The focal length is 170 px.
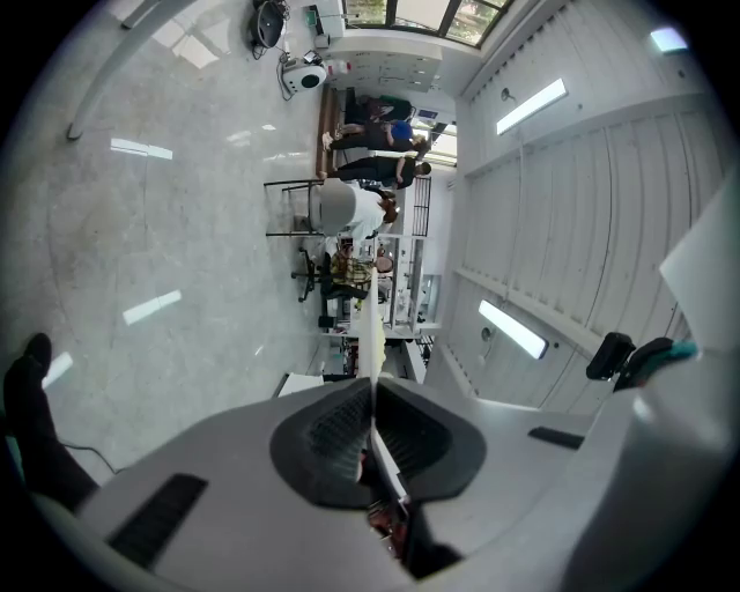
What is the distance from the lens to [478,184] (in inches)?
92.01

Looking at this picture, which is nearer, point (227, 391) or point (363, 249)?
point (227, 391)

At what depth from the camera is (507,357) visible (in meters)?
1.755

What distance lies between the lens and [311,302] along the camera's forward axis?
2125 mm

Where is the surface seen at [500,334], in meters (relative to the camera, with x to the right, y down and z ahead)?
(1.648, 0.547, 1.925)

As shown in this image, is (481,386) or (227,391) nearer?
(227,391)

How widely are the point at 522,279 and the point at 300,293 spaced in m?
2.514

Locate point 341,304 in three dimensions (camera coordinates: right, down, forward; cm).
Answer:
(-52.9, 20.8, 293.5)

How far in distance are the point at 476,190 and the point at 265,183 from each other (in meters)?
2.999

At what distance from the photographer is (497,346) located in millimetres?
1950

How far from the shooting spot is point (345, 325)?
9.523ft

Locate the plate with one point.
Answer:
(372,337)

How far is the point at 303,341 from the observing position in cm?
187.1

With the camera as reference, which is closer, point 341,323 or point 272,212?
point 272,212

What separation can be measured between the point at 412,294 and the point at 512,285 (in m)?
1.559

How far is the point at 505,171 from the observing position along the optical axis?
1683 millimetres

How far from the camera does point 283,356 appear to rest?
1.415m

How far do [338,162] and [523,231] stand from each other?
2.751 m
